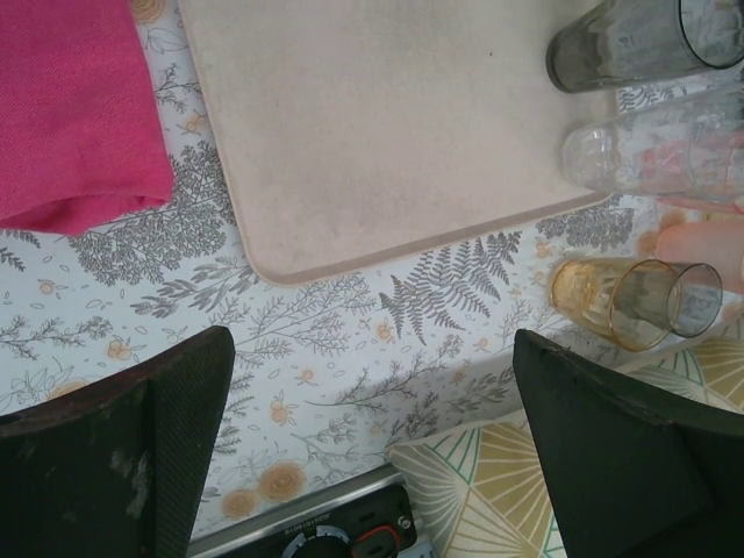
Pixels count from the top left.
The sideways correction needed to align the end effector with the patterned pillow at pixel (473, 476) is 3 in right.
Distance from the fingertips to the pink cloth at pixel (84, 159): 10 in.
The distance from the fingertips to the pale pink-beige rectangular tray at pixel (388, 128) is 11 in.
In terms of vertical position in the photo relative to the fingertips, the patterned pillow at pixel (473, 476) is further down.
